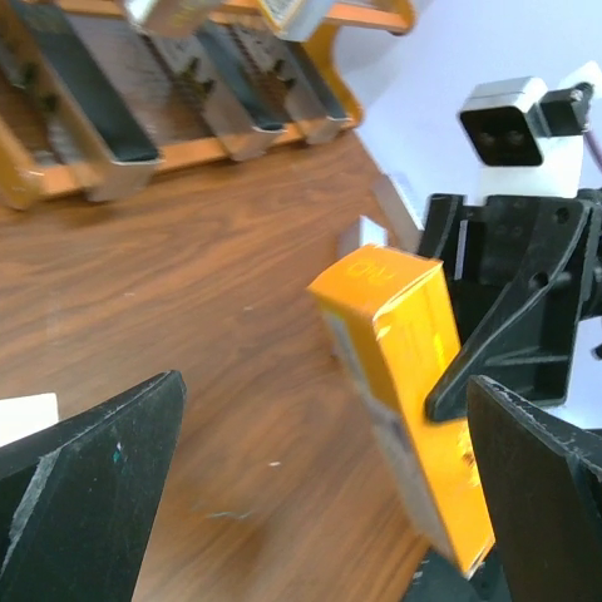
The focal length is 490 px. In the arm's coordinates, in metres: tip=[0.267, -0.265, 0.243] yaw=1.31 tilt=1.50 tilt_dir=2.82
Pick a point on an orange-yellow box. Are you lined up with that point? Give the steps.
Orange-yellow box: at (383, 297)
Going straight down, the gripper lands at: (95, 523)
Gap right in the picture ≈ 0.027 m
Gap up in the picture ≈ 0.047 m
Picture right, in the arm's axes = (cos(yaw), sin(yaw)) = (cos(1.31), sin(1.31)) = (0.258, 0.966)
Picture up, in the arm's axes = (-sin(yaw), cos(yaw)) = (-0.966, 0.258)
Move = gap right · picture right + gap up · picture up = 0.027 · (0.258, 0.966) + 0.047 · (-0.966, 0.258) = (-0.038, 0.038) m
Target = tip + move = (0.267, -0.265) + (-0.038, 0.038) = (0.229, -0.227) m
Distance to move = √((-0.038)² + 0.038²) = 0.054 m
Lined up (within 0.02 m)? 0.054 ≥ 0.02, so no
